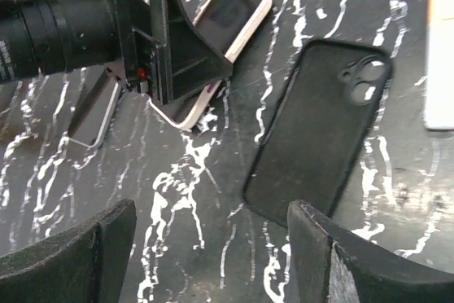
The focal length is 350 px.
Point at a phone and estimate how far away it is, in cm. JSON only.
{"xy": [338, 77], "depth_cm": 27.7}
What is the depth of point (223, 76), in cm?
31.6
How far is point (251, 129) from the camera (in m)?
0.312
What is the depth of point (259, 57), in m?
0.326
